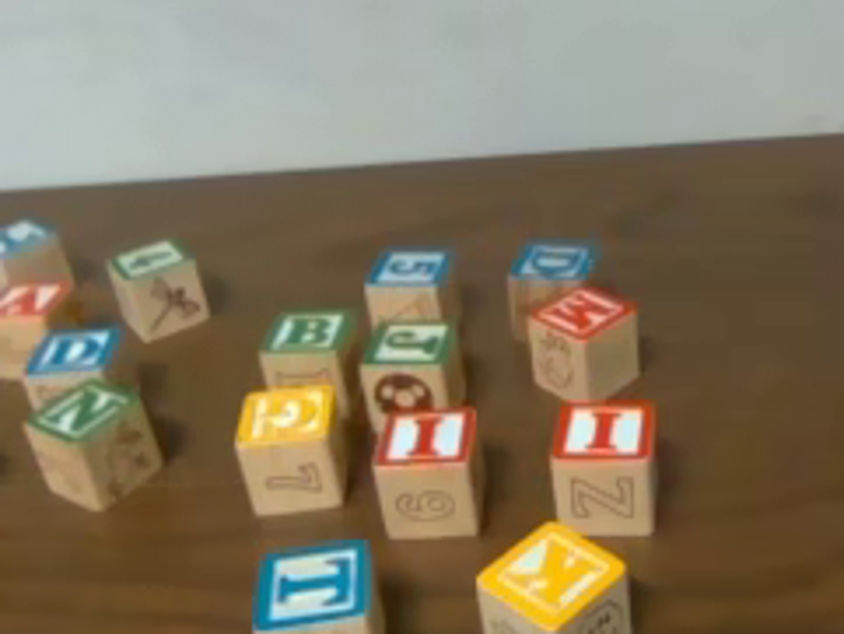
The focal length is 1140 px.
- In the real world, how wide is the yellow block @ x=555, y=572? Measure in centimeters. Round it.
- 3 cm.
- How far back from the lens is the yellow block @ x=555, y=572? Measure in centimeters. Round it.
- 30 cm.
